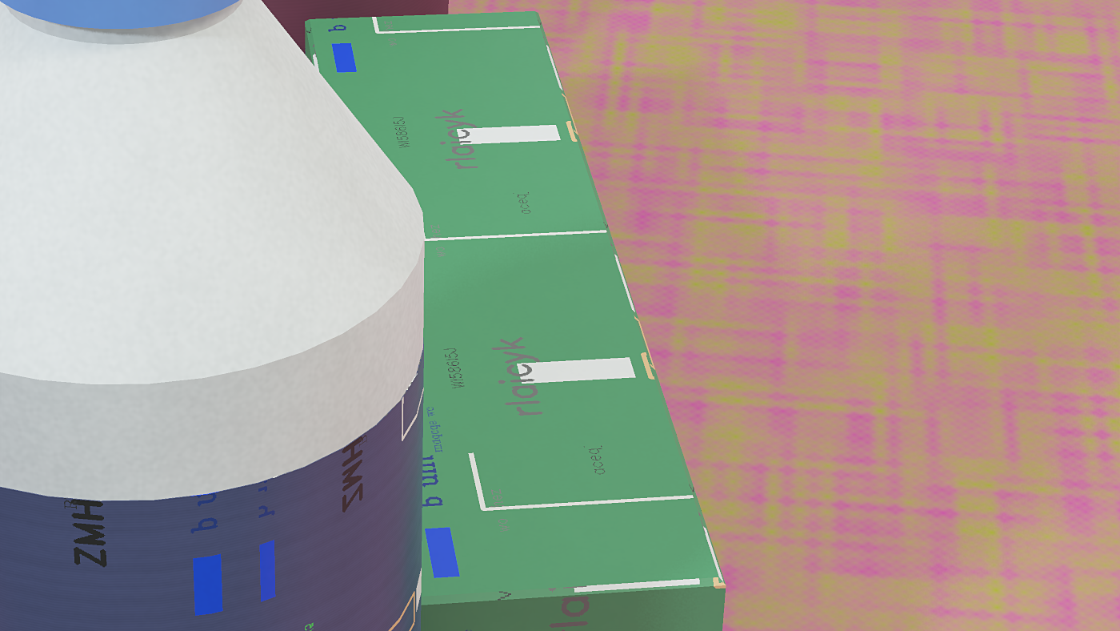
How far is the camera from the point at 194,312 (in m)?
0.311

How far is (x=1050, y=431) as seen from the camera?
1.624ft

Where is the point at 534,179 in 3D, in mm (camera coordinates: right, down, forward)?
(-4, -22, 485)

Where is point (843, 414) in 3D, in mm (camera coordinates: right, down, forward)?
(47, 16, 497)

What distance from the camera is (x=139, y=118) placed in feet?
1.020

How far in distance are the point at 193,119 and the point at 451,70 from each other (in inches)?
8.15

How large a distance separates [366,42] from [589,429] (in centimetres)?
12.6

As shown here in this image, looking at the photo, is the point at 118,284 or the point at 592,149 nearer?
the point at 118,284

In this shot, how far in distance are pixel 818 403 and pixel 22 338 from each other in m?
0.214

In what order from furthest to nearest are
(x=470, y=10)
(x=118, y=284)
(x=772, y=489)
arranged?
(x=470, y=10), (x=772, y=489), (x=118, y=284)

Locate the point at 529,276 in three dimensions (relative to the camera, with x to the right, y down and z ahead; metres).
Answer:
(-0.005, -0.006, 0.459)

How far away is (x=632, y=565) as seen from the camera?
39.7 centimetres

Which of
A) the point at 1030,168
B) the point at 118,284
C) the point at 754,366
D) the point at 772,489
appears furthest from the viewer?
the point at 1030,168

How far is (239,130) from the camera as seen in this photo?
1.035ft

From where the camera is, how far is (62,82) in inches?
12.25

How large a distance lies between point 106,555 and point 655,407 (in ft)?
0.412

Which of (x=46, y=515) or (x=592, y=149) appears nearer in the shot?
(x=46, y=515)

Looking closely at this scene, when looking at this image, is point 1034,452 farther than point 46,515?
Yes

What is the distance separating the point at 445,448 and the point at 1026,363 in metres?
0.135

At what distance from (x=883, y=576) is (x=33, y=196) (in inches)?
7.43

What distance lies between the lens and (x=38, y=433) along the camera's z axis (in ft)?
1.029

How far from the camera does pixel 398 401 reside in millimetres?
335

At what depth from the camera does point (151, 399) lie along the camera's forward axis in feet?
1.021
